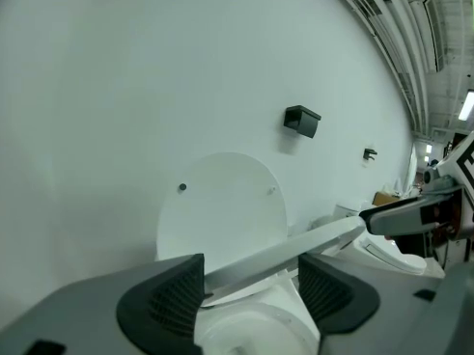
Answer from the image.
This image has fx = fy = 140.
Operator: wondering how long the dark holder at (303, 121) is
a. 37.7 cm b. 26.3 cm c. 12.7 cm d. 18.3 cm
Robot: d. 18.3 cm
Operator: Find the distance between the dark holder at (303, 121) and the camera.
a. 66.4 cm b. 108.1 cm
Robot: a. 66.4 cm
